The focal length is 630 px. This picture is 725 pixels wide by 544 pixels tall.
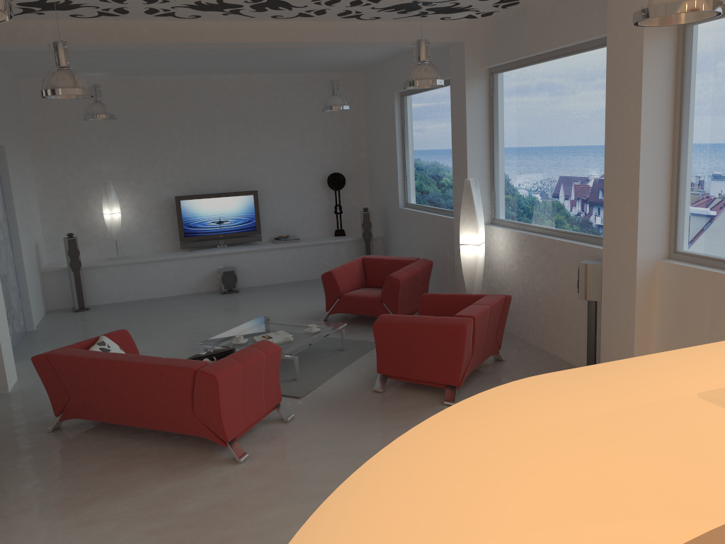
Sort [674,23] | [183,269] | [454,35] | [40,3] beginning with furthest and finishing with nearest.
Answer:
[183,269] > [454,35] > [40,3] > [674,23]

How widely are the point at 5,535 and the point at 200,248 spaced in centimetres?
713

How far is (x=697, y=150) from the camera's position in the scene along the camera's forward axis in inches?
182

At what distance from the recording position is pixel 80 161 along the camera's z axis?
32.7 feet

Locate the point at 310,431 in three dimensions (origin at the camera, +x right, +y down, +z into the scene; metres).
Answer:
(-0.41, 1.27, 5.00)

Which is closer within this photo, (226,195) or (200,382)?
(200,382)

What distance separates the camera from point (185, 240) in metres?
10.4

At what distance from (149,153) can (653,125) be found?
7.99m

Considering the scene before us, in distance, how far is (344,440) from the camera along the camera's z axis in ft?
15.8

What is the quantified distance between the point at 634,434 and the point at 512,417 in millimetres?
198

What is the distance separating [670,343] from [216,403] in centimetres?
349

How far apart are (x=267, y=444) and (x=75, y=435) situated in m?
1.68

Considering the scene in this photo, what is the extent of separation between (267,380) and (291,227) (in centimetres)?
638

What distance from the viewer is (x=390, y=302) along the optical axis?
7.51 meters

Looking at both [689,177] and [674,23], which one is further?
[689,177]

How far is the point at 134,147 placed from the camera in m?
10.2

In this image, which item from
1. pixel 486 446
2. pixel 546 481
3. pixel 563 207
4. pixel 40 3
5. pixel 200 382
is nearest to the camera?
pixel 546 481

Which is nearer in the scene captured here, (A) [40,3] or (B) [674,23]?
(B) [674,23]

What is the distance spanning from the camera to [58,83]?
473 cm

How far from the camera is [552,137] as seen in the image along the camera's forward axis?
6.27 meters

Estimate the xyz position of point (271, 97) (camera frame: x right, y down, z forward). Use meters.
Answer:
(-1.55, -2.98, 10.72)

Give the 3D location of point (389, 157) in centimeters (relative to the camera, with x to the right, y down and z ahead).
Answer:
(45, -188, 1034)

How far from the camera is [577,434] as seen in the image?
998 mm
